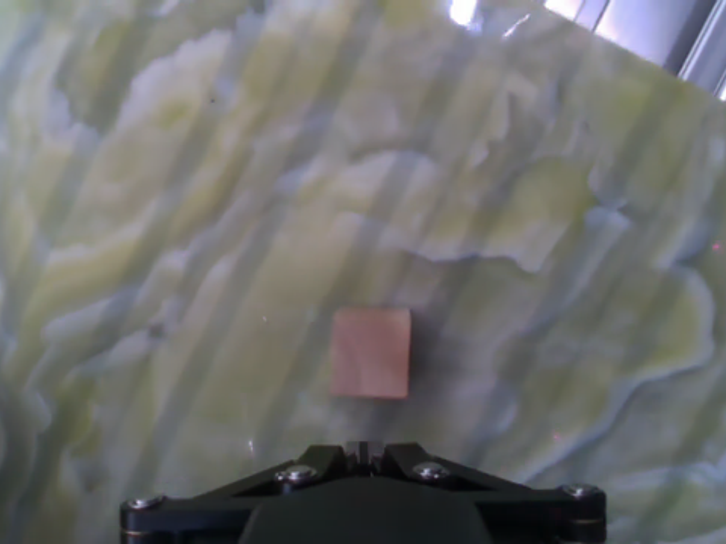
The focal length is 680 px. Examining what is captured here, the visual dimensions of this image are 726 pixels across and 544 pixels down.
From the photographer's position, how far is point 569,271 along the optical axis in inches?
10.92

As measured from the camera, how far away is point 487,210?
277 mm

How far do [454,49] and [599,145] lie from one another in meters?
0.070

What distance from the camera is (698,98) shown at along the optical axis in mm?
269

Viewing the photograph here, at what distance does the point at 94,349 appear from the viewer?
0.946 feet

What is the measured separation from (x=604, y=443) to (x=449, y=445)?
0.064 m

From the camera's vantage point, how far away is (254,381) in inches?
11.30

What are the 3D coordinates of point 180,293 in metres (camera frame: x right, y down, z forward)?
(-0.075, 0.009, 0.285)

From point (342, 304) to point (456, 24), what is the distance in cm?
12.1

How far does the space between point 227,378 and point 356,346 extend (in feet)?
0.184

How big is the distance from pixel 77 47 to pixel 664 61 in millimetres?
234

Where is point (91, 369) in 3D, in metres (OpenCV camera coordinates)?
(-0.113, 0.041, 0.289)

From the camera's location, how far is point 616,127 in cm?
27.1

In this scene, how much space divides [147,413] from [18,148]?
12.0 centimetres

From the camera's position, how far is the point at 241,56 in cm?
27.5

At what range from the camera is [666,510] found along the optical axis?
0.284 m

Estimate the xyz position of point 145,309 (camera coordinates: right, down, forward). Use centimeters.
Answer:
(-9.0, 1.5, 28.6)

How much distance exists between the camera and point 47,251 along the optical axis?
0.285 meters
